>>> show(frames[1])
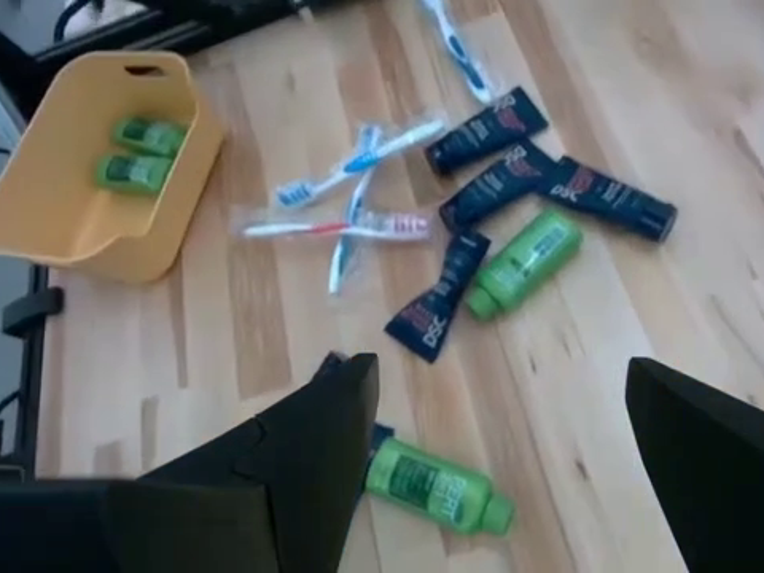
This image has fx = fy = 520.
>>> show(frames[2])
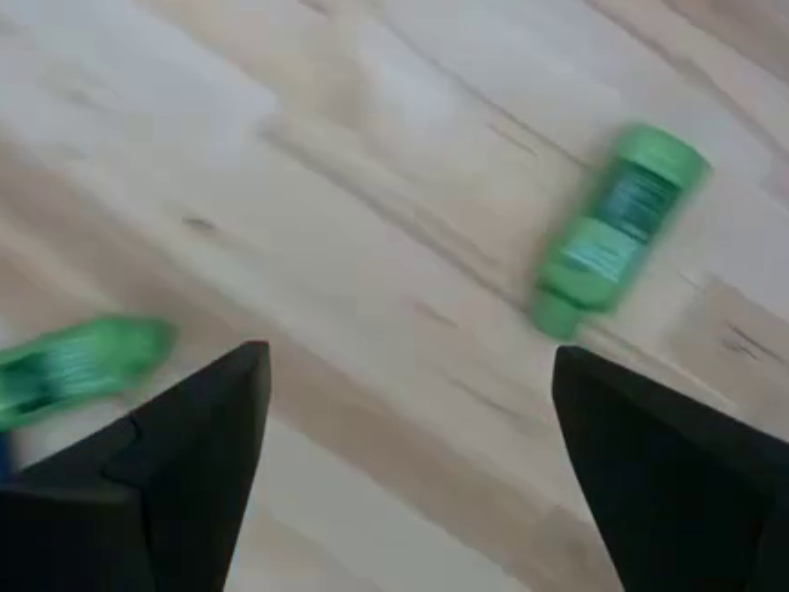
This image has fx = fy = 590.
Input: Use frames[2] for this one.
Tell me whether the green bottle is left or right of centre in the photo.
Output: right
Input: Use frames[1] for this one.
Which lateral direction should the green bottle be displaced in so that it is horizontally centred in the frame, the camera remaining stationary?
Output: left
